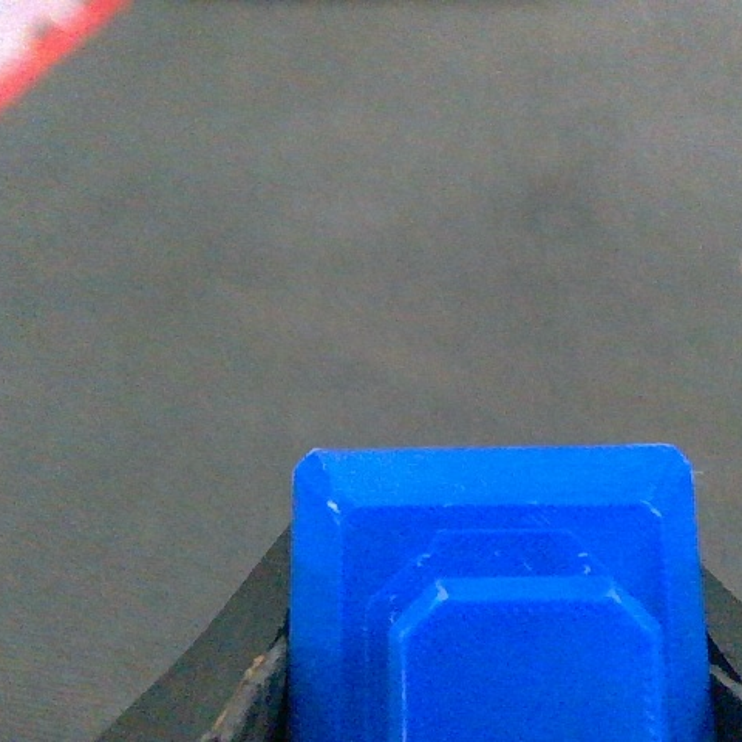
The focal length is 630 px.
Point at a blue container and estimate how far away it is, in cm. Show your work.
Position in the image: (489, 594)
Endpoints: (292, 593), (701, 593)
Size in the image = 701 - 292 = 409 px
Actual size ≈ 4.4 cm
Depth = focal length × actual size / size in the image = 630 × 4.4 / 409 = 6.8 cm
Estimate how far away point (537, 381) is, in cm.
34.1
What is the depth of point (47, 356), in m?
0.37
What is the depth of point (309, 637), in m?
0.07
